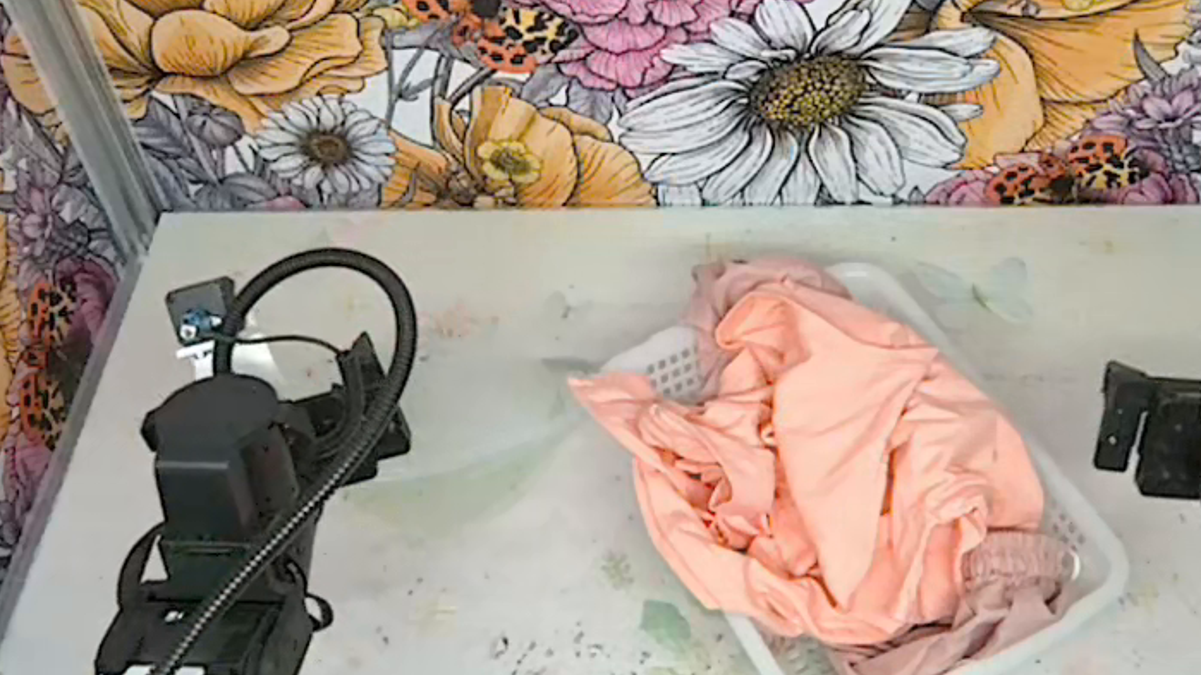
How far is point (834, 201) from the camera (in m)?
1.28
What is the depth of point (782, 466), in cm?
91.5
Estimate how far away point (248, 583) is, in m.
0.56
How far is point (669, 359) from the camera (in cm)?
101.3
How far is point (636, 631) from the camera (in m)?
0.97
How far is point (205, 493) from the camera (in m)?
0.61
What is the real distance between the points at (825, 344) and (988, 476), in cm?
14.7
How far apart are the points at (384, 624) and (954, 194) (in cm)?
67.0
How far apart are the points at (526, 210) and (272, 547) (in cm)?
73.4
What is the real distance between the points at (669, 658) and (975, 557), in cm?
24.2
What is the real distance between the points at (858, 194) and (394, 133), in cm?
44.4
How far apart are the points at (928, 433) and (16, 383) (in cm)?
73.5
